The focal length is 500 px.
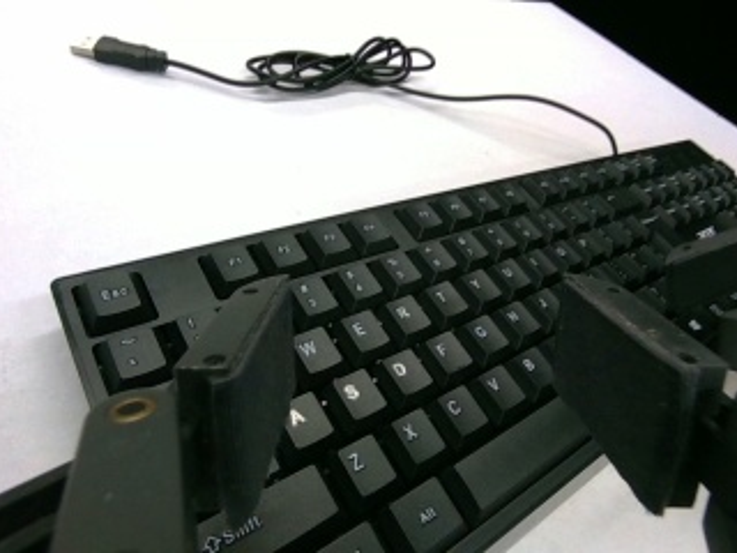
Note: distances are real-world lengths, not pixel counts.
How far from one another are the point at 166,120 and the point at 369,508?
20.6 cm

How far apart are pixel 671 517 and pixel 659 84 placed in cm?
48.3

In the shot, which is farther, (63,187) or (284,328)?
(63,187)

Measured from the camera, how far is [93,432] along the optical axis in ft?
0.207

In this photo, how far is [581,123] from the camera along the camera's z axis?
386 mm

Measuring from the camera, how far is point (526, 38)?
19.23 inches

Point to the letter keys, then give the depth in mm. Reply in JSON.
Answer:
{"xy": [441, 335], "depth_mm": 176}

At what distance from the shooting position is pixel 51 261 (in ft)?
0.589

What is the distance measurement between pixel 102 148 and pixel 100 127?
0.016 metres

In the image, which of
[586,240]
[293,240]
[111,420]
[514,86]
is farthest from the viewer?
[514,86]

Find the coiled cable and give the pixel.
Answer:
[337,63]

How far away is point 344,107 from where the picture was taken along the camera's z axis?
305 millimetres

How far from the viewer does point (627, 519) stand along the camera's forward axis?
17.0cm

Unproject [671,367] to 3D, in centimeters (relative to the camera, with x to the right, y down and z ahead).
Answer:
(4.3, 1.3, 6.9)

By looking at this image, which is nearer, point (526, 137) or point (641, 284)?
point (641, 284)

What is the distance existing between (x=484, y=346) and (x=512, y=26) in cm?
43.7

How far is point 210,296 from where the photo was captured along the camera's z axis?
0.164m

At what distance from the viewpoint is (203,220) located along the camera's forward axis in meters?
0.212

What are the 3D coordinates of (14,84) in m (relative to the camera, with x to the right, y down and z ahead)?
(-0.165, -0.090, 0.238)
